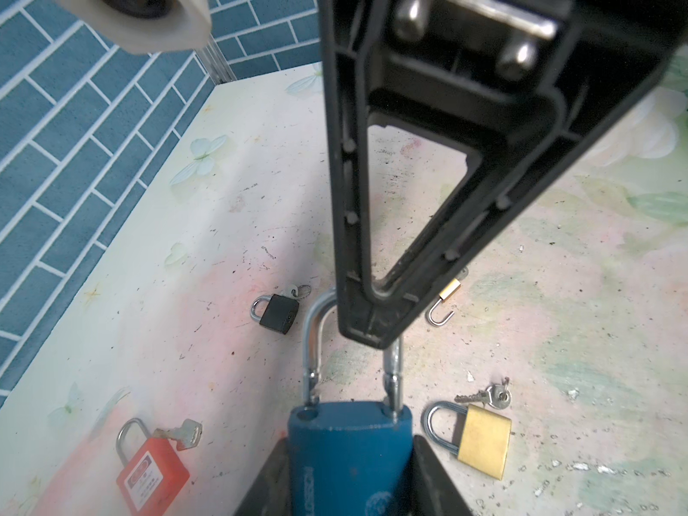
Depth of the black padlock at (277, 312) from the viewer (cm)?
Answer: About 27.9 centimeters
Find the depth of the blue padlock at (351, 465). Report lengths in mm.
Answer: About 78 millimeters
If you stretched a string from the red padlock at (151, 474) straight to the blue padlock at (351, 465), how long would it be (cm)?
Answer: About 24.1 centimeters
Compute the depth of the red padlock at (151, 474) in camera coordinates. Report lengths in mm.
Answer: About 224 millimeters
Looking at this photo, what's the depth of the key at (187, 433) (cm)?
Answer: About 25.3 centimeters
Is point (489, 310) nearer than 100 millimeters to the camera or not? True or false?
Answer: False
